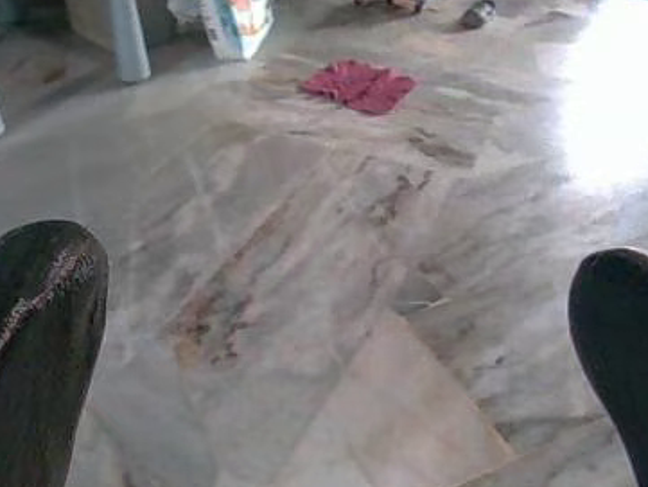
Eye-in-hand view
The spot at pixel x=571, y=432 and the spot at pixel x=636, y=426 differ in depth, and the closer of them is the spot at pixel x=636, y=426.
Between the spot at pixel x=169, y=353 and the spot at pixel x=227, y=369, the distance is 9.6 centimeters.
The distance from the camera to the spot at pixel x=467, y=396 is 109.7 centimeters.
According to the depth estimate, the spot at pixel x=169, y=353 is 113.8 centimeters from the camera.
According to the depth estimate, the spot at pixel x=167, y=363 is 112.1 centimeters from the camera.
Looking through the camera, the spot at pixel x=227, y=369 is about 111.9 centimeters away.
